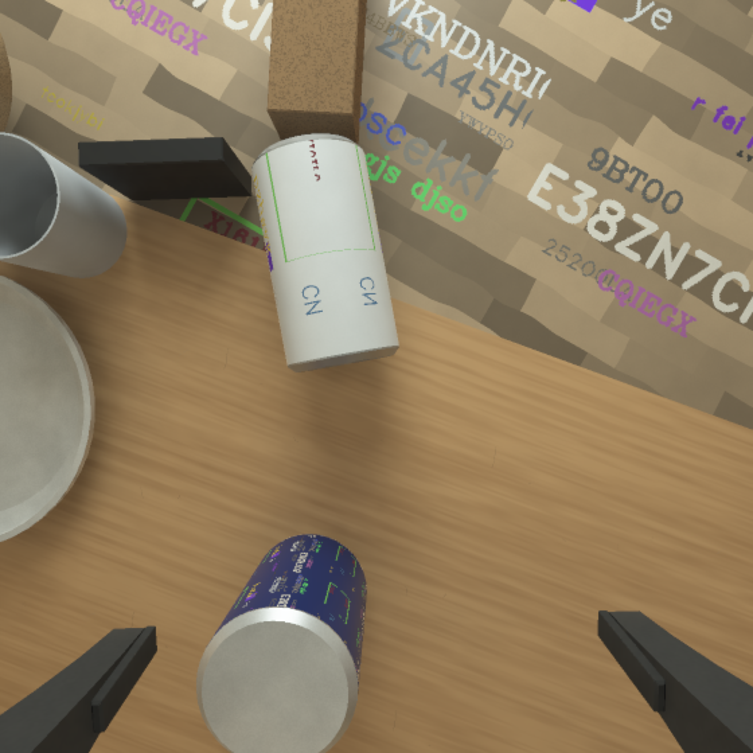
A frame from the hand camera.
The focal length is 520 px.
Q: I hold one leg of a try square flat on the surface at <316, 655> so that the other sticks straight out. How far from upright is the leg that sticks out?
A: 0°
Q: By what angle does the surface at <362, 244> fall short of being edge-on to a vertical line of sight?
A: 46°
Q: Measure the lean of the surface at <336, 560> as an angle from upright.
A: 0°
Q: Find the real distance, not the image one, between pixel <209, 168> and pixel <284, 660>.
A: 254 millimeters
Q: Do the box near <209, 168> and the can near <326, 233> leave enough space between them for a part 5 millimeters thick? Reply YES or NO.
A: YES
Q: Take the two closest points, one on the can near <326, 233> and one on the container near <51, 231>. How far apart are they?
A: 93 millimeters
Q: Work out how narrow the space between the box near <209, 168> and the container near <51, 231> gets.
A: 7 millimeters
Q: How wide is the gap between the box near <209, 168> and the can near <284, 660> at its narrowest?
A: 221 millimeters
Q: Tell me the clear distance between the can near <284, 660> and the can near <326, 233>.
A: 105 millimeters
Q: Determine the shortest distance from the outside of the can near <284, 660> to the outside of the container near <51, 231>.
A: 208 millimeters
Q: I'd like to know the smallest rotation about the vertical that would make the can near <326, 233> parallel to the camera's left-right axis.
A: 80°
